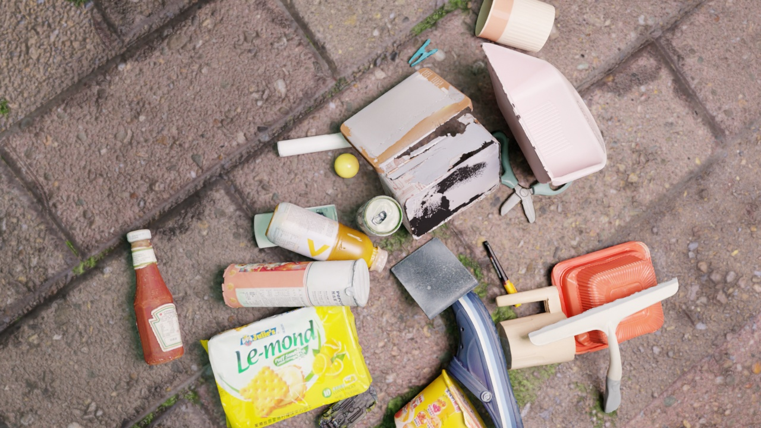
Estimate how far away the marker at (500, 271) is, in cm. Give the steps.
Opposite edges: (484, 240), (512, 293)
Physical span parallel to the image plane: about 10.1 cm
Span in pixels = sqrt((512 - 484)^2 + (293 - 240)^2) = 60 px
Focal length: about 550 px
Depth = focal length * physical span / span in pixels = 550 * 10.1 / 60 = 92.6 cm
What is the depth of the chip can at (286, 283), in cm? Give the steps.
Opposite edges: (221, 284), (369, 282)
Physical span parallel to the image plane: about 22.4 cm
Span in pixels = sqrt((369 - 221)^2 + (284 - 282)^2) = 148 px
Depth = focal length * physical span / span in pixels = 550 * 22.4 / 148 = 83.2 cm
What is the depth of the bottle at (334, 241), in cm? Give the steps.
Opposite edges: (271, 219), (385, 263)
Physical span parallel to the image plane: about 19.1 cm
Span in pixels = sqrt((385 - 271)^2 + (263 - 219)^2) = 122 px
Depth = focal length * physical span / span in pixels = 550 * 19.1 / 122 = 86.1 cm
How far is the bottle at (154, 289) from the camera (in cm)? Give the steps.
Opposite edges: (138, 229), (165, 362)
Physical span parallel to the image plane: about 20.9 cm
Span in pixels = sqrt((165 - 138)^2 + (362 - 229)^2) = 136 px
Depth = focal length * physical span / span in pixels = 550 * 20.9 / 136 = 84.5 cm
